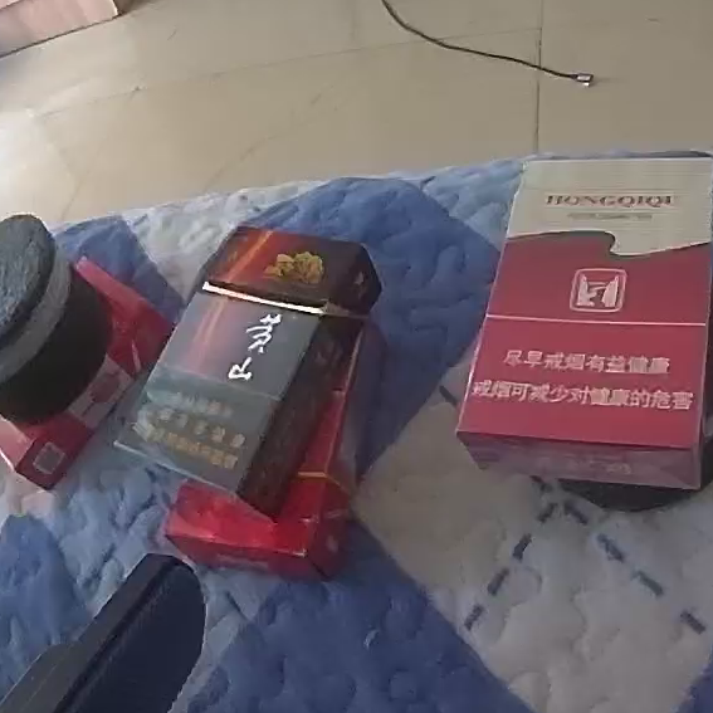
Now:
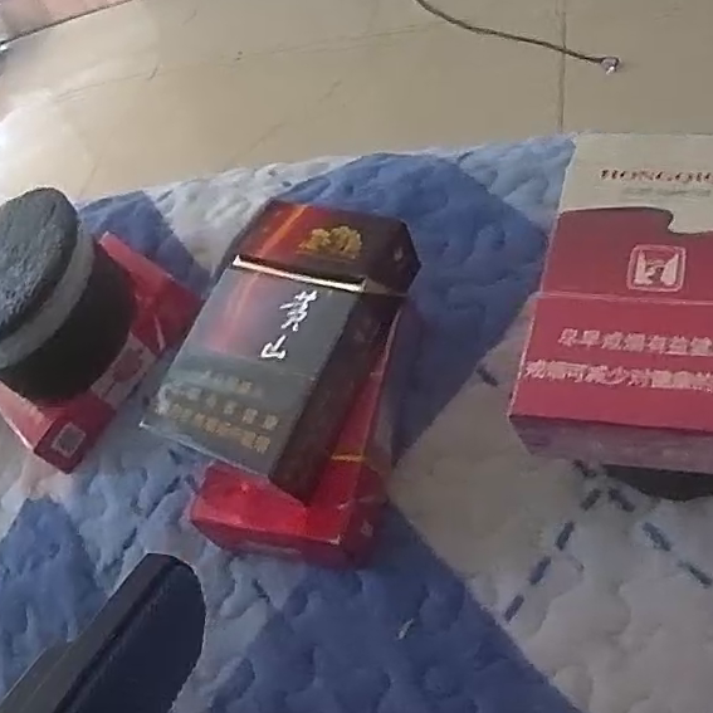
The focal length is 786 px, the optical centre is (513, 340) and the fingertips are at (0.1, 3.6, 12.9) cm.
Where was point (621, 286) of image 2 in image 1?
[564, 308]
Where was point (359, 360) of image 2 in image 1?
[322, 381]
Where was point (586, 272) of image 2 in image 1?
[531, 295]
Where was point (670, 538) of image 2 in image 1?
[624, 549]
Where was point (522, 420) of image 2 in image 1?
[471, 438]
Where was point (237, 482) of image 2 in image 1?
[209, 499]
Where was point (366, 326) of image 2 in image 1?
[328, 348]
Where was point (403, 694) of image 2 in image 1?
[370, 701]
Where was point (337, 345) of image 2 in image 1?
[300, 366]
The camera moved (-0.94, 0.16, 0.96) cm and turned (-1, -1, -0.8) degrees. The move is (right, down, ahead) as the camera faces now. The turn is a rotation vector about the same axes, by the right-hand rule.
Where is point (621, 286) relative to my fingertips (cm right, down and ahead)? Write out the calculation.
Match in image 1: (564, 308)
Lens distortion: small
Without the rotation = (564, 308) rotated by (1, 1, 0.8) degrees = (578, 295)
Shift in x = 578 - 621 = -43 px
Pixels from centre = 578 - 513 = 65 px
Depth = (focal length * move right - pixels from centre * move ahead) / shift = (786 * (-0.94) - 65 * 0.96) / (-43) = (-738.84 - 62.4) / (-43) = -801.24 / (-43) = 18.6 cm
Right of the camera = (x - centre x) * depth / focal length = (621 - 513) * 18.6 / 786 = 2.6 cm
Down from the camera = (y - centre y) * depth / focal length = (286 - 340) * 18.6 / 786 = -1.3 cm
Offset = (right, down, depth) - fingertips = (2.6, -1.3, 18.6) - (0.1, 3.6, 12.9) = (2.5, -4.9, 5.7) cm
Between the fingers? no
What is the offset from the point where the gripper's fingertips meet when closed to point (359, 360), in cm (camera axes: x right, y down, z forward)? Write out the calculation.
Match in image 1: (322, 381)
Lens distortion: small
Without the rotation = (322, 381) rotated by (1, 1, 0.8) degrees = (336, 365)
Shift in x = 336 - 359 = -23 px
Pixels from centre = 336 - 513 = -177 px
Depth = (focal length * move right - pixels from centre * move ahead) / shift = (786 * (-0.94) - (-177) * 0.96) / (-23) = (-738.84 - (-169.92)) / (-23) = -568.92 / (-23) = 24.7 cm
Right of the camera = (x - centre x) * depth / focal length = (359 - 513) * 24.7 / 786 = -4.8 cm
Down from the camera = (y - centre y) * depth / focal length = (360 - 340) * 24.7 / 786 = 0.6 cm
Offset = (right, down, depth) - fingertips = (-4.8, 0.6, 24.7) - (0.1, 3.6, 12.9) = (-4.9, -3.0, 11.8) cm
Between the fingers? no
